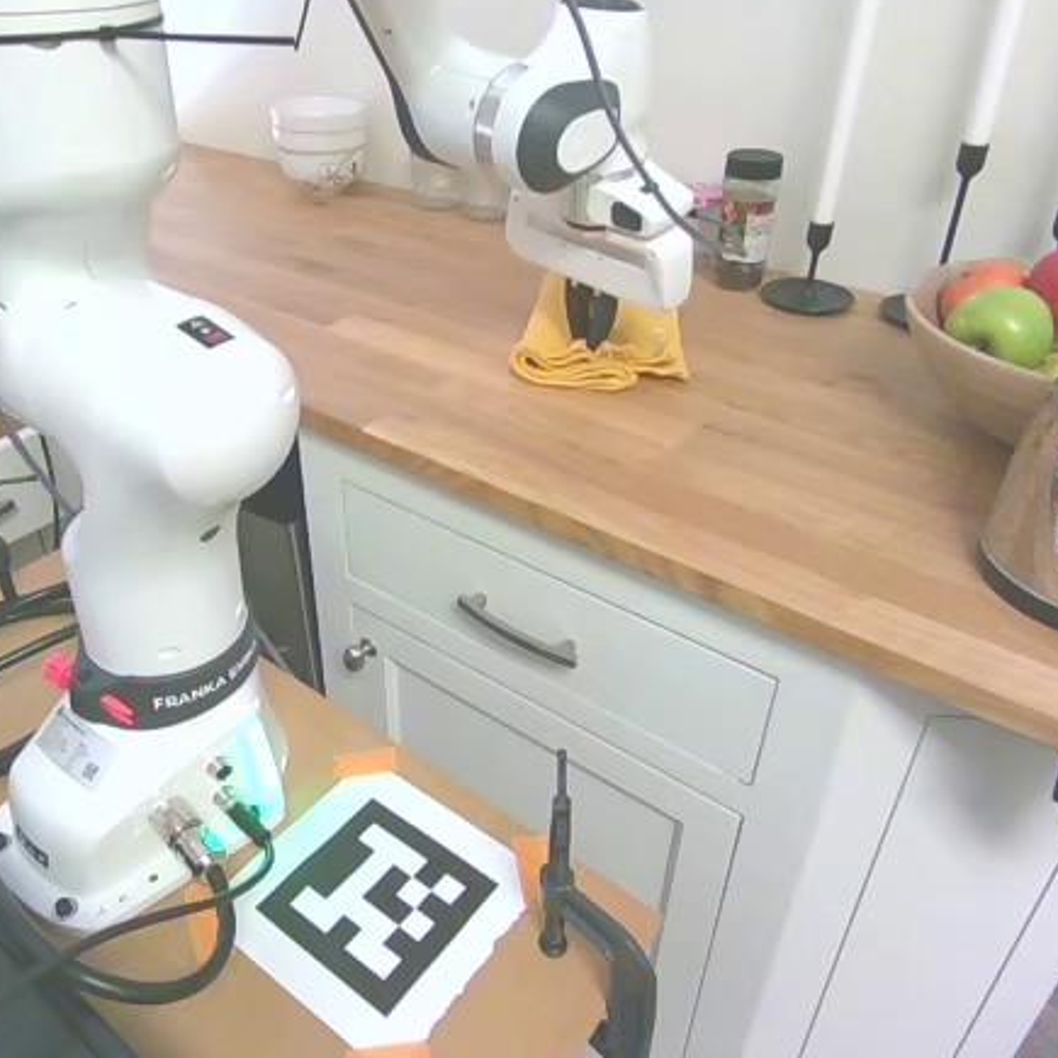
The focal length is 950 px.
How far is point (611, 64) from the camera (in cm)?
74.5
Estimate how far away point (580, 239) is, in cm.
88.8
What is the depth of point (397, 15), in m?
0.71
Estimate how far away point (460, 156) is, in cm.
77.6
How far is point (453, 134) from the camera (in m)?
0.77
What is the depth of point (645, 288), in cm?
85.6
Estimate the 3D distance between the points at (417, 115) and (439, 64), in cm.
4.3
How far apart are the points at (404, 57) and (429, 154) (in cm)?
8.8
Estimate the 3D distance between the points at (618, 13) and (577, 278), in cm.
24.7
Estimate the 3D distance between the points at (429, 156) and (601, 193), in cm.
15.1
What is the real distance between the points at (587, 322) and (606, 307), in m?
0.03
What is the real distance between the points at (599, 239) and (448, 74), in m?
0.21
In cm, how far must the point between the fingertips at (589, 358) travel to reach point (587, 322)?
5.2
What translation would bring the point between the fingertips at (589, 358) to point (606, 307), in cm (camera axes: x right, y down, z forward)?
0.7, -4.2, -5.9
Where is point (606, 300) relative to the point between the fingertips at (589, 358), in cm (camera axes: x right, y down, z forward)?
0.4, -4.7, -7.1
